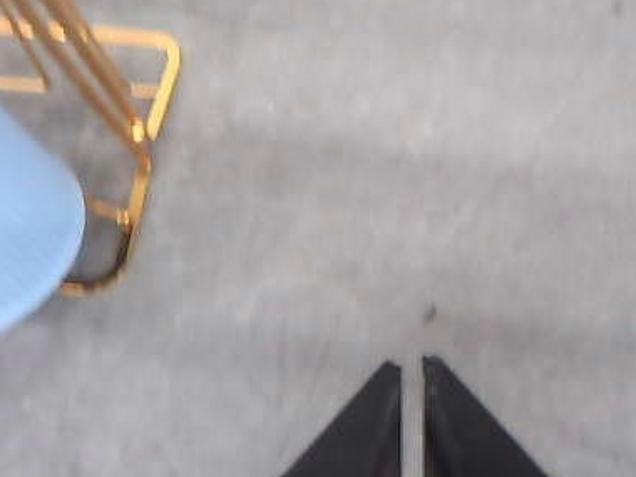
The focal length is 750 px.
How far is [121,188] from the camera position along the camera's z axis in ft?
1.15

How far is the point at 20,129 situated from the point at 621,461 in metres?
0.25

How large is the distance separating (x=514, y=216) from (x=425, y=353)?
0.07 m

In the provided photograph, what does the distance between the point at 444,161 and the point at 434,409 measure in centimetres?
24.2

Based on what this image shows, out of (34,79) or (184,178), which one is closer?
(184,178)

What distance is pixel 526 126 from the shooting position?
0.34 m

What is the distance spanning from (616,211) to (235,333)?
0.17 metres

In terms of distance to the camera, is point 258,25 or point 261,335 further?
point 258,25

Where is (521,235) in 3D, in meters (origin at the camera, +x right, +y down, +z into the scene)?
(0.087, -0.001, 0.317)

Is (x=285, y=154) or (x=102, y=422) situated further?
(x=285, y=154)

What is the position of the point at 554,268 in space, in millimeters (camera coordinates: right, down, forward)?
(99, 13, 310)

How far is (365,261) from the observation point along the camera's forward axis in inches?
12.68

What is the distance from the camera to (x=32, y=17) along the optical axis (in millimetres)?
253

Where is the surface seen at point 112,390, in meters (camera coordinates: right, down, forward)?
(-0.080, 0.060, 0.314)

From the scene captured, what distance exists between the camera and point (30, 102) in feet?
1.23

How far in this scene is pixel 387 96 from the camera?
353 mm

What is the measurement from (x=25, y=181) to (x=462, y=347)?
170 mm

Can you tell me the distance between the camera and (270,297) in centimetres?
32.1

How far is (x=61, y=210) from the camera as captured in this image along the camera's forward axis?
0.28m

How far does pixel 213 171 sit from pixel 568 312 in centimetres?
16.7

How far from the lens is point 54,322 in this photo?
0.33m

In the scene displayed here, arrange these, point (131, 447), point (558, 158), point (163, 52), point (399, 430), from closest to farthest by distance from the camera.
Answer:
point (399, 430)
point (131, 447)
point (558, 158)
point (163, 52)

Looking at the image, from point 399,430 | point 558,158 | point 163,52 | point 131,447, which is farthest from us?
point 163,52
